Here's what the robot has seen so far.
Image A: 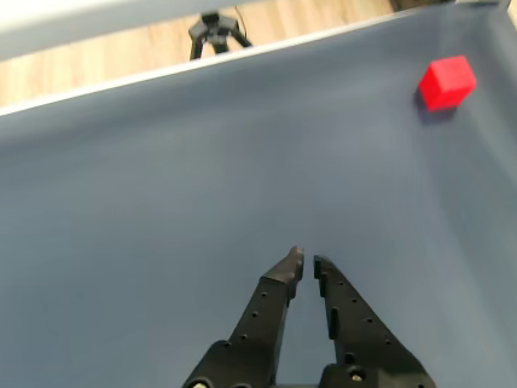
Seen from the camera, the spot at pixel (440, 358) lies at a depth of 20 centimetres.
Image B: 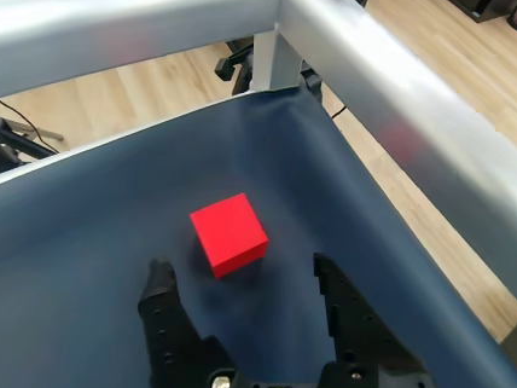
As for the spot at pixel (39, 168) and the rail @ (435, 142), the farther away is the spot at pixel (39, 168).
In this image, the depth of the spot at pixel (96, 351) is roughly 15 centimetres.
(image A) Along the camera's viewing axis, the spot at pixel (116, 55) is 115 centimetres out.
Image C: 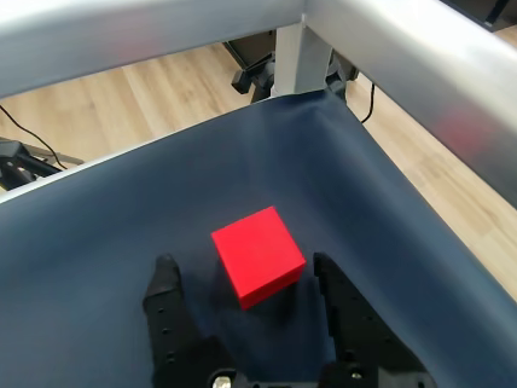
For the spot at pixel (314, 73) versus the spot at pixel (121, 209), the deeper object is the spot at pixel (314, 73).
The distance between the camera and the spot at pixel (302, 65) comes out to 19 centimetres.
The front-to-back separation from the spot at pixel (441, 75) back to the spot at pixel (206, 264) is 5 centimetres.
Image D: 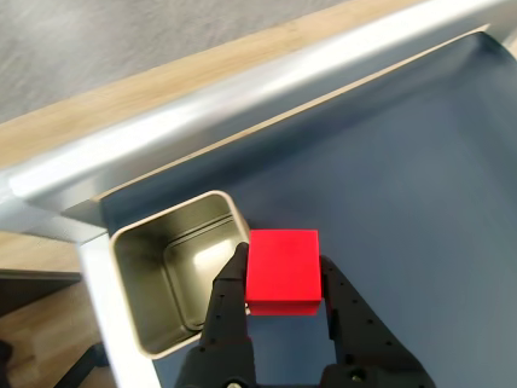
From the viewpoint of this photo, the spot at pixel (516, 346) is 22 centimetres away.
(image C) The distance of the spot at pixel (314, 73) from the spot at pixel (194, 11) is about 10 centimetres.
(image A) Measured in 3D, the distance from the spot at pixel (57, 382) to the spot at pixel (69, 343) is 3 centimetres.
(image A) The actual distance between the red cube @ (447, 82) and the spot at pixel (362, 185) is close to 11 centimetres.
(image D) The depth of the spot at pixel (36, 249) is 99 centimetres.
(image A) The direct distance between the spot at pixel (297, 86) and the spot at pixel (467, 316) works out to 24 centimetres.
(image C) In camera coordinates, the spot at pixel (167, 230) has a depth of 16 centimetres.
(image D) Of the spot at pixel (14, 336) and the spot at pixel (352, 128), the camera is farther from the spot at pixel (14, 336).
